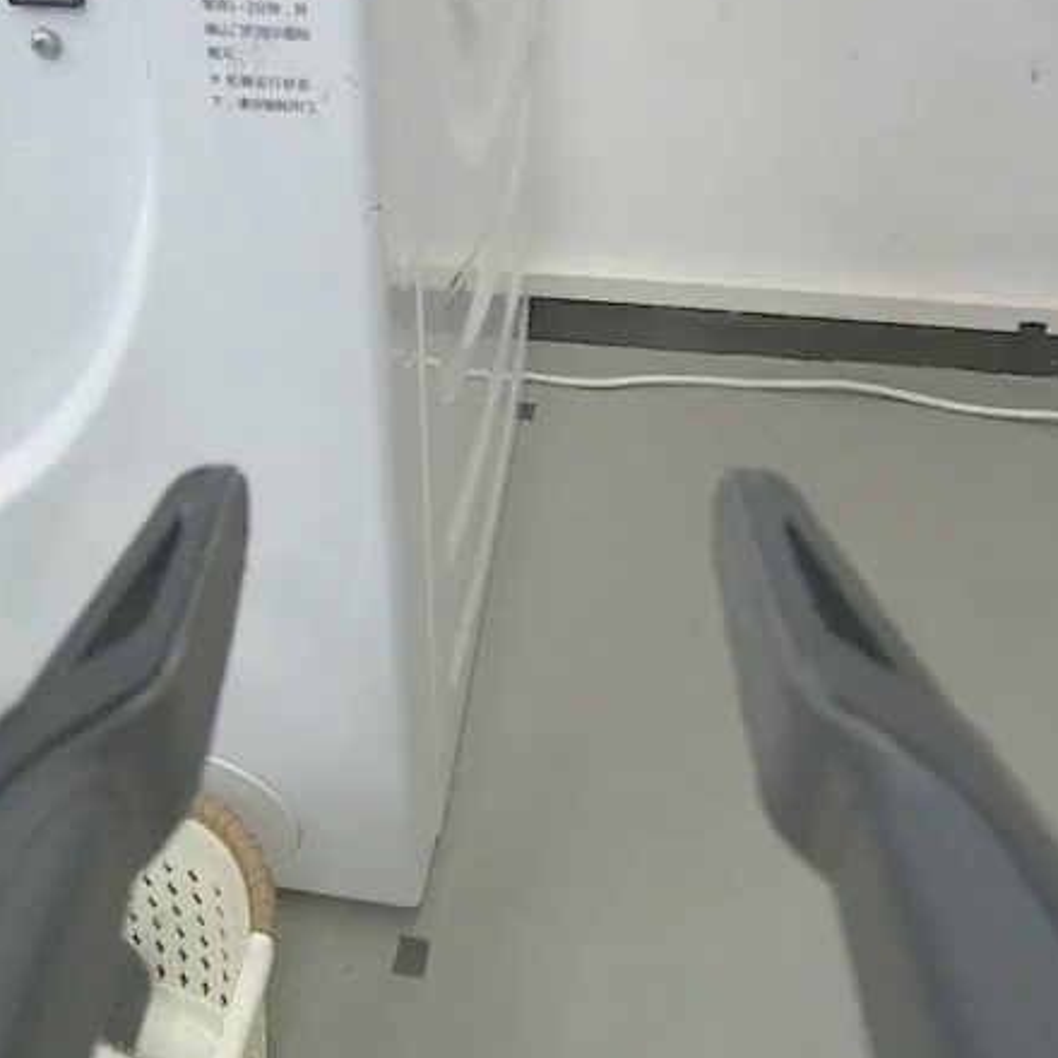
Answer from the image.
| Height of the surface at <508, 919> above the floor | 0 mm. |
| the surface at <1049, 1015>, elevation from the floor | 520 mm. |
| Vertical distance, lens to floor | 586 mm. |
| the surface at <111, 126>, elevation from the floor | 432 mm. |
